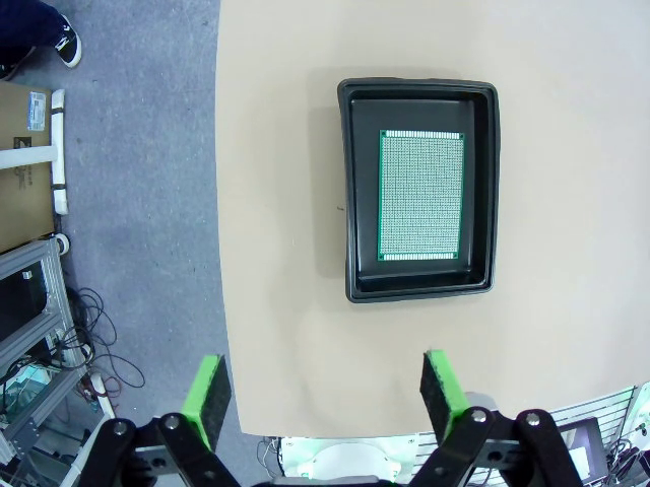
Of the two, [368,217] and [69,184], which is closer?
[368,217]

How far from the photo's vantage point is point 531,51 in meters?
0.287

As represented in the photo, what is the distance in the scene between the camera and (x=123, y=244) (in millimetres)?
1249

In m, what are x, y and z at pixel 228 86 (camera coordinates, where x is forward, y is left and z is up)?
(0.296, 0.086, 0.144)

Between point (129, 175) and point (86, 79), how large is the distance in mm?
430

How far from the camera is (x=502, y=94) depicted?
0.986 ft

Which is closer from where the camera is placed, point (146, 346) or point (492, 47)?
point (492, 47)

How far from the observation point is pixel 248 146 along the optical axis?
311mm

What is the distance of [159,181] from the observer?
1187mm

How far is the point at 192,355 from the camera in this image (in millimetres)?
1383

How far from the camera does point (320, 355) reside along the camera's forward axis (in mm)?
370

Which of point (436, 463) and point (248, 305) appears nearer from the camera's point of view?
point (436, 463)

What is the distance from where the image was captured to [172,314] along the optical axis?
4.365 ft

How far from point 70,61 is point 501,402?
1594 mm

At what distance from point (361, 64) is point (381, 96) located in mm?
37

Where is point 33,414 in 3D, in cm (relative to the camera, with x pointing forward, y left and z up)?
(90.7, 104.8, -59.7)

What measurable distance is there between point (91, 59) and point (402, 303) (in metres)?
1.403
